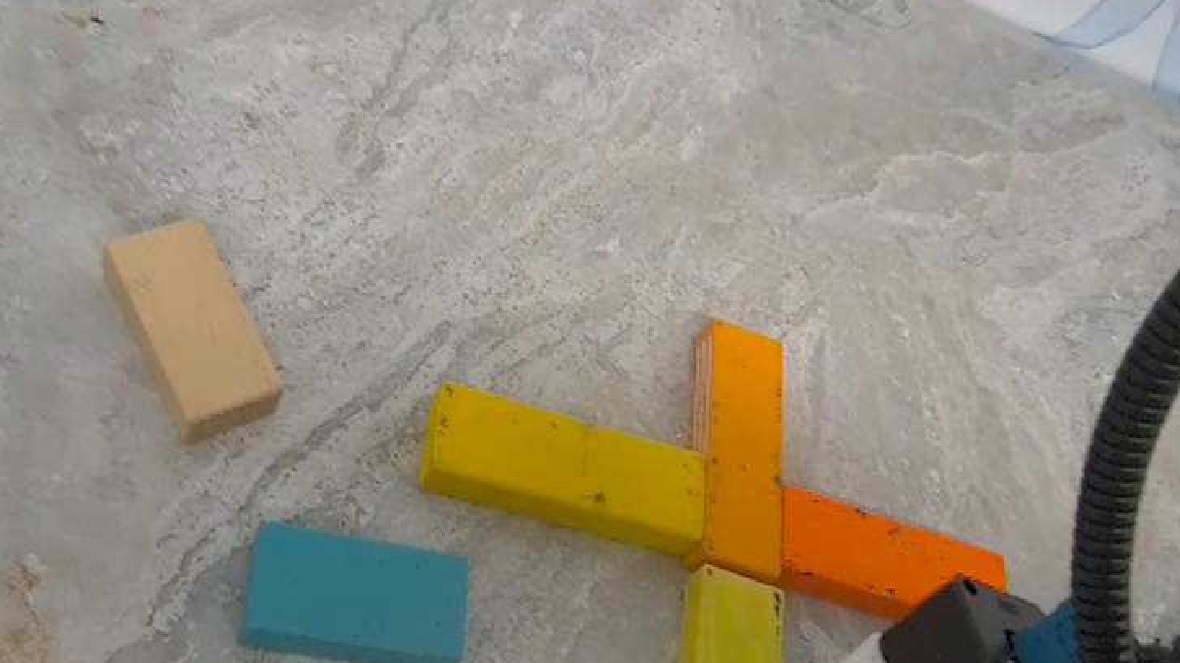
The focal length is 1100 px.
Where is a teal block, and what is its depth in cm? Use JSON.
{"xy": [356, 600], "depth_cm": 29.3}
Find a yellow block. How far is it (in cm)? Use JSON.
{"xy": [540, 463], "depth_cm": 33.2}
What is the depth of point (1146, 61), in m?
0.603
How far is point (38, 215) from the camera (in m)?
0.325
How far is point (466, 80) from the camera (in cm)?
41.0
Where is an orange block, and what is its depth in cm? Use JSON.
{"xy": [735, 430], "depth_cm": 36.4}
